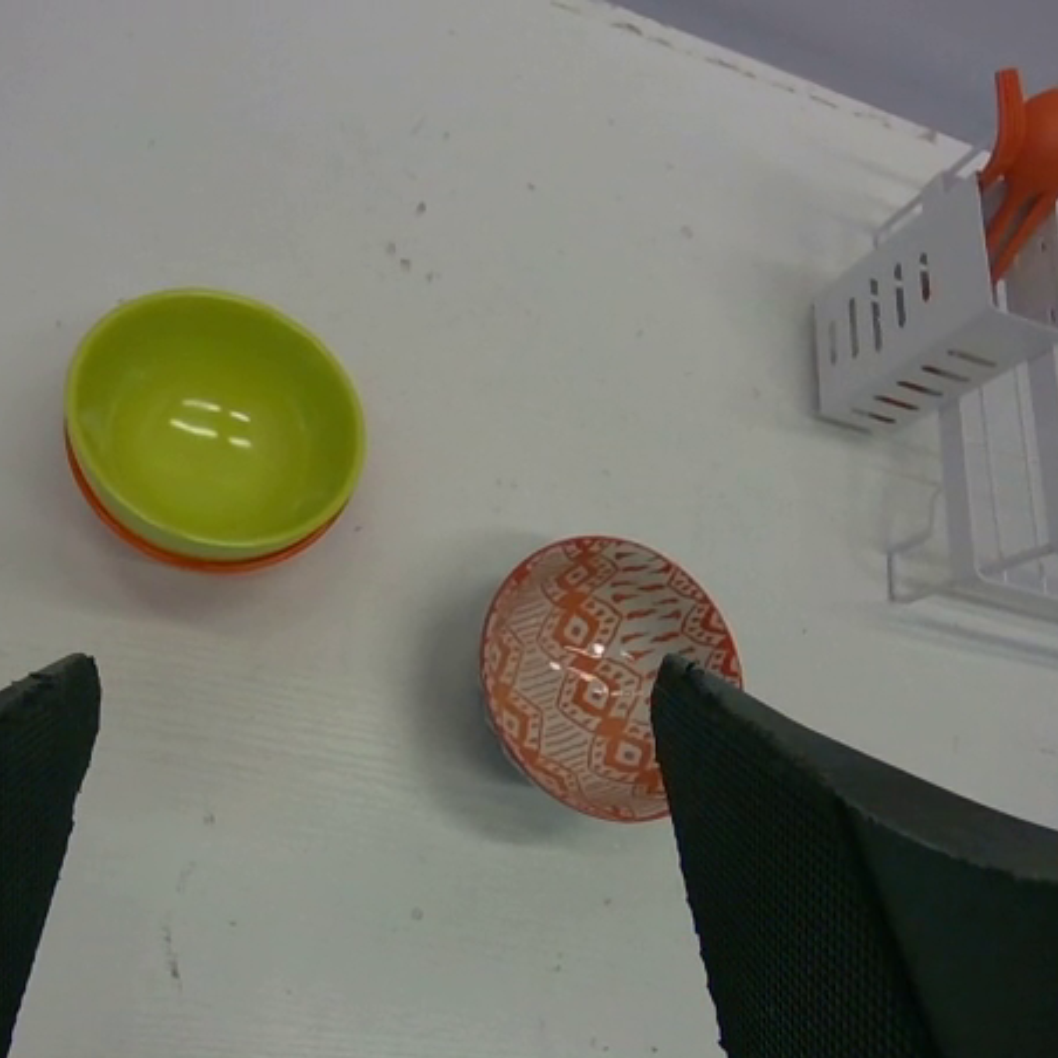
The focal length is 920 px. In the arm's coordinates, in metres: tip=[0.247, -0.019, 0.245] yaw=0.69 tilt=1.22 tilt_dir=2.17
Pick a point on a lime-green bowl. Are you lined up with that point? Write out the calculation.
Lime-green bowl: pixel (216, 420)
Where the gripper would land if lowered straight down: (227, 837)
Gap right in the image ≈ -0.020 m
Gap up in the image ≈ 0.163 m
Image right, in the arm's axes = (cos(yaw), sin(yaw)) = (cos(0.69), sin(0.69)) = (0.771, 0.637)
Image up, in the arm's axes = (-sin(yaw), cos(yaw)) = (-0.637, 0.771)
Move = gap right × image right + gap up × image up = -0.020 × (0.771, 0.637) + 0.163 × (-0.637, 0.771) = (-0.119, 0.113) m
Target = tip + move = (0.247, -0.019) + (-0.119, 0.113) = (0.128, 0.094) m
Distance to move = √((-0.119)² + 0.113²) = 0.164 m
Lined up (within 0.02 m)? 0.164 ≥ 0.02, so no
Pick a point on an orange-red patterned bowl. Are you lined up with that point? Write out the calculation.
Orange-red patterned bowl: pixel (584, 621)
Where the gripper would land if lowered straight down: (227, 837)
Gap right in the image ≈ 0.151 m
Gap up in the image ≈ 0.097 m
Image right, in the arm's axes = (cos(yaw), sin(yaw)) = (cos(0.69), sin(0.69)) = (0.771, 0.637)
Image up, in the arm's axes = (-sin(yaw), cos(yaw)) = (-0.637, 0.771)
Move = gap right × image right + gap up × image up = 0.151 × (0.771, 0.637) + 0.097 × (-0.637, 0.771) = (0.055, 0.171) m
Target = tip + move = (0.247, -0.019) + (0.055, 0.171) = (0.302, 0.152) m
Distance to move = √(0.055² + 0.171²) = 0.180 m
Lined up (within 0.02 m)? 0.180 ≥ 0.02, so no
